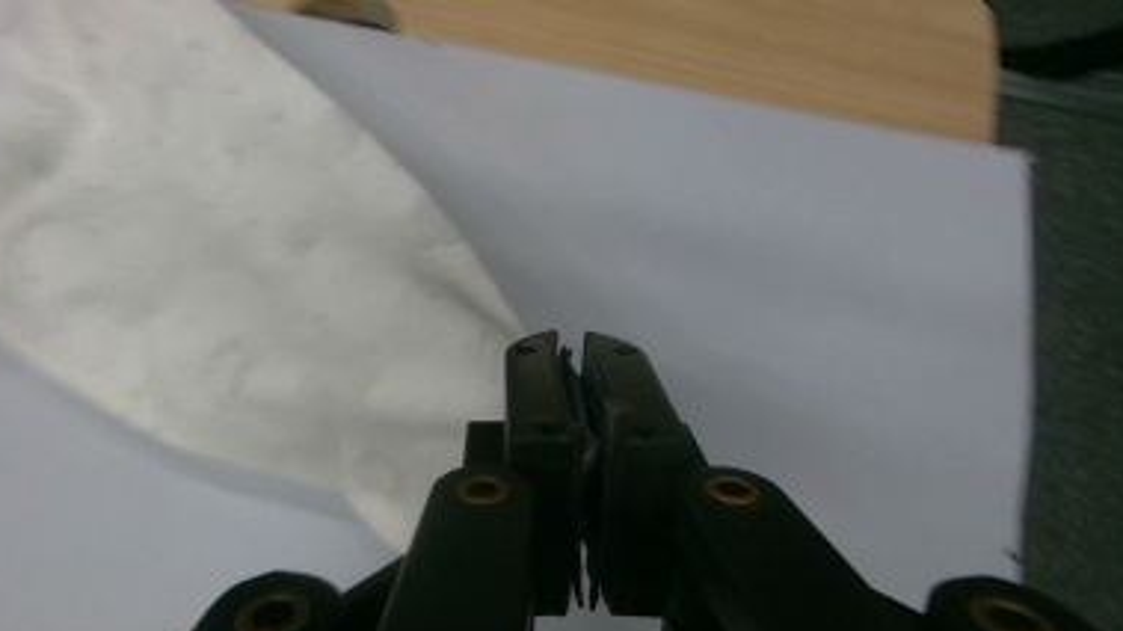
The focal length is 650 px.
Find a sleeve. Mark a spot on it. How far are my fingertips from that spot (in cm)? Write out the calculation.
Where the fingertips would meet: pixel (556, 392), depth ≈ 11.2 cm
Sleeve: pixel (205, 282), depth ≈ 17.7 cm
Forward = object depth - fingertip depth = 17.7 - 11.2 = 6.5 cm
Right of the fingertips ≈ -9.1 cm
Down from the fingertips ≈ -2.6 cm
Distance = √(forward² + right² + down²) = √(6.5² + (-9.1)² + (-2.6)²) = 11.5 cm
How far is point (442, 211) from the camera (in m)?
0.20
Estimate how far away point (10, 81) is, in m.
0.21
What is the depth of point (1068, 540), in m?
0.79
